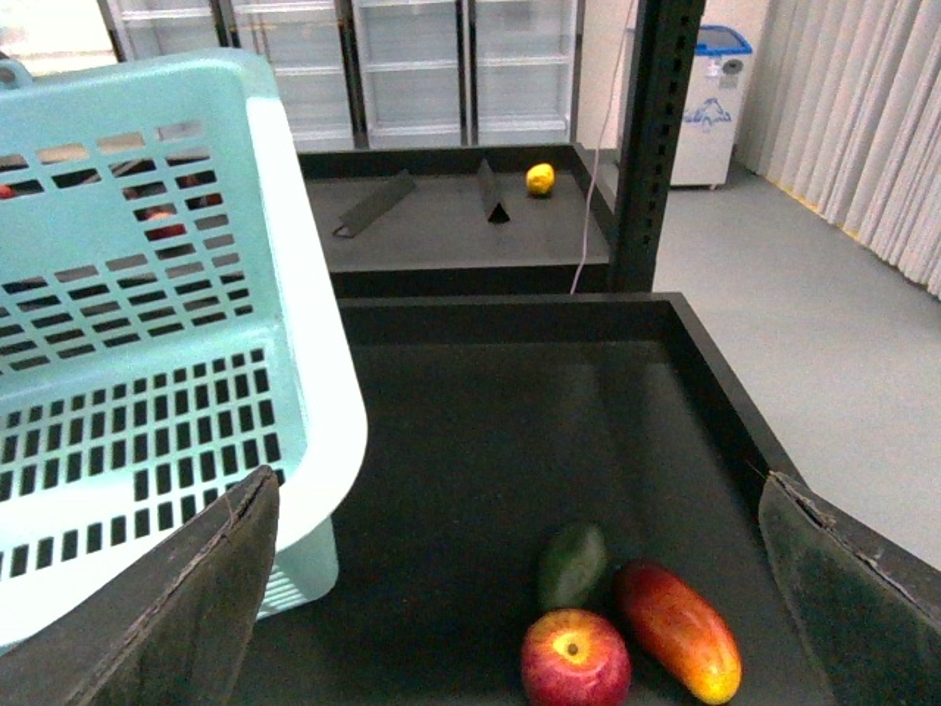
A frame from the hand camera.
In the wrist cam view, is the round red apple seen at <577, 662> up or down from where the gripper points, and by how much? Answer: Down 32.3 centimeters.
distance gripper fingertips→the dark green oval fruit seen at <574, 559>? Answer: Roughly 44.2 centimeters.
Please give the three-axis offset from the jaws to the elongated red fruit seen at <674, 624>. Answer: Right 14.9 centimeters / down 33.3 centimeters / forward 21.2 centimeters.
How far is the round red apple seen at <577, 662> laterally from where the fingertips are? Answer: Right 6.7 centimeters.
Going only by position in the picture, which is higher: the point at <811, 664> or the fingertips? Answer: The fingertips.
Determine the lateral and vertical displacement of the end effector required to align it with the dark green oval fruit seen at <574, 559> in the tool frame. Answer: Right 8.1 centimeters / down 33.5 centimeters.
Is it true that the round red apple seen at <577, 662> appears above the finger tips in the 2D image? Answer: No.
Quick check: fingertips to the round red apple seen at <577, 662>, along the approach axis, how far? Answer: Roughly 17.5 centimeters.
